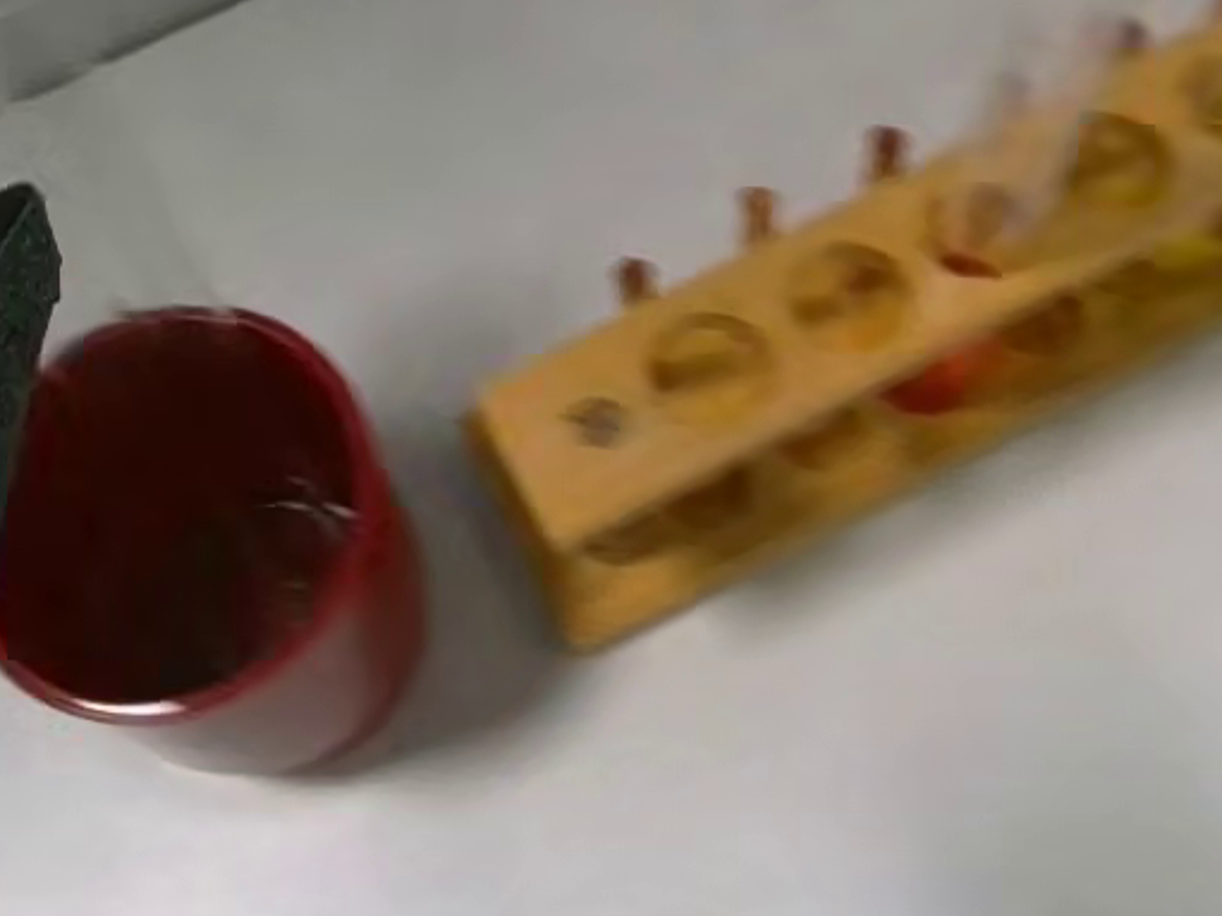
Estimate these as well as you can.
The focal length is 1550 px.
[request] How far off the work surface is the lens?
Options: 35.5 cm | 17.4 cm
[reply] 35.5 cm
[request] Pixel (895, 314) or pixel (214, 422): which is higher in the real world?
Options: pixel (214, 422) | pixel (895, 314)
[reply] pixel (895, 314)
